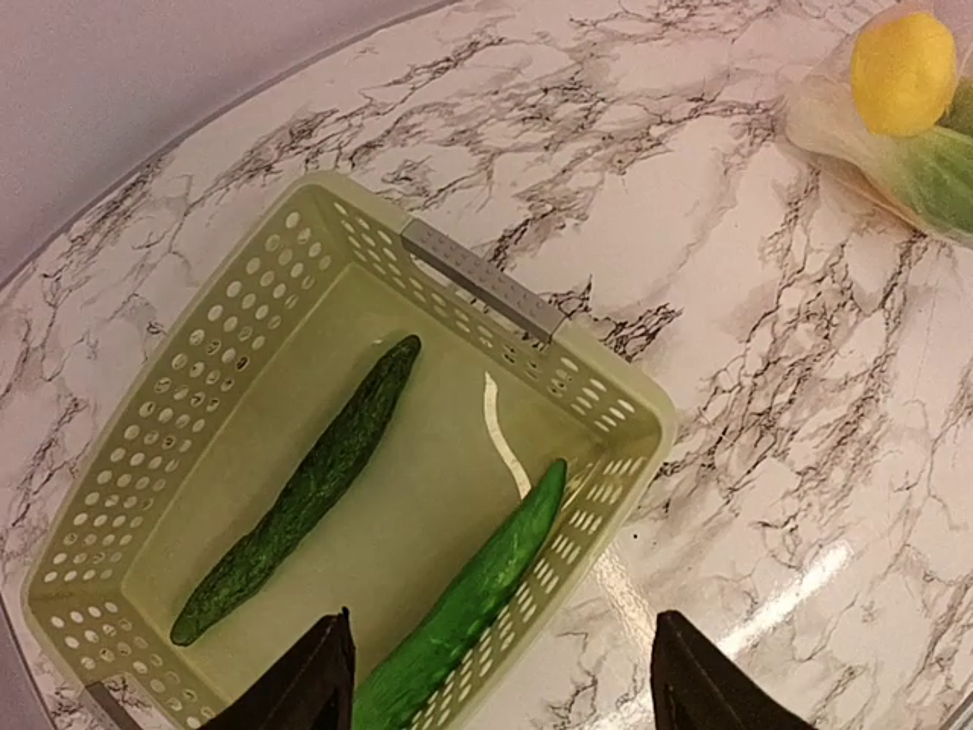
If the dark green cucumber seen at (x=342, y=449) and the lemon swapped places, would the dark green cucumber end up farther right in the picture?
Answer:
yes
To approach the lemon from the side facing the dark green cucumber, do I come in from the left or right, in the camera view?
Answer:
left
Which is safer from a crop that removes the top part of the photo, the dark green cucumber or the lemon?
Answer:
the dark green cucumber
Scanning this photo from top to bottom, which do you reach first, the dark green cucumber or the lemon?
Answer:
the lemon
